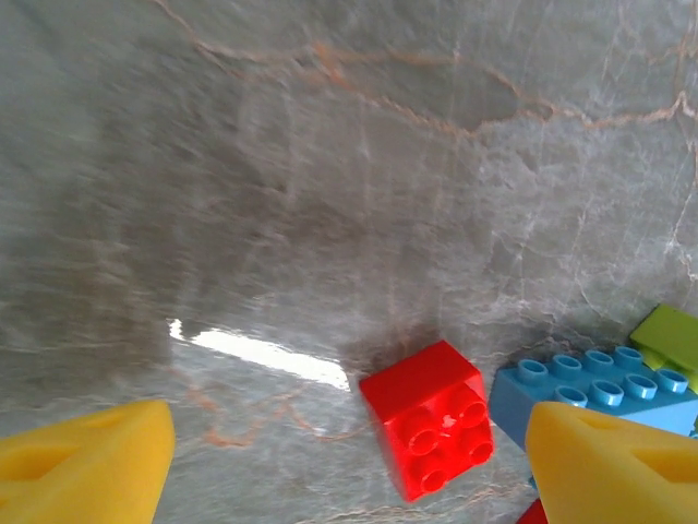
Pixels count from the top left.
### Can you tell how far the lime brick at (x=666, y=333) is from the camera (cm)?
16.5 centimetres

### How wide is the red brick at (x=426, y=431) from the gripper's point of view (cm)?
3.0 centimetres

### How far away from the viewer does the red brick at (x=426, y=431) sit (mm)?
118 millimetres

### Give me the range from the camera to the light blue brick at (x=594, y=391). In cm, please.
13.6 centimetres

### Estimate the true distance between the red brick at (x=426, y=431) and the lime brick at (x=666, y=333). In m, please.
0.114 metres

